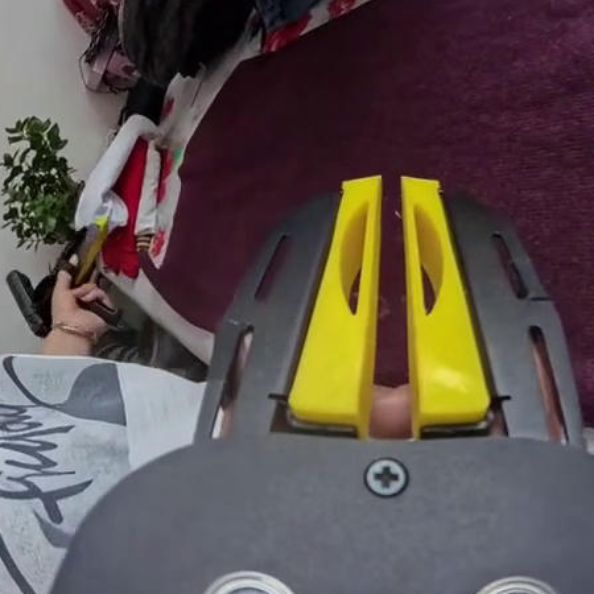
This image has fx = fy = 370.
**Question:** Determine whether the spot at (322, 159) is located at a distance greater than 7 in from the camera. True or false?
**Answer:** True

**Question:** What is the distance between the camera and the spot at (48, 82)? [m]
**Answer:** 1.359 m

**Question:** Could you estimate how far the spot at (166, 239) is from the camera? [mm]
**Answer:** 883 mm

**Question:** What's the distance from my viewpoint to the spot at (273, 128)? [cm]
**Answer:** 54.4 cm

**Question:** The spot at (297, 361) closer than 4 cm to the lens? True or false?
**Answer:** False

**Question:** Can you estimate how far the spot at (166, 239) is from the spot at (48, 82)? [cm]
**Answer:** 127.5 cm

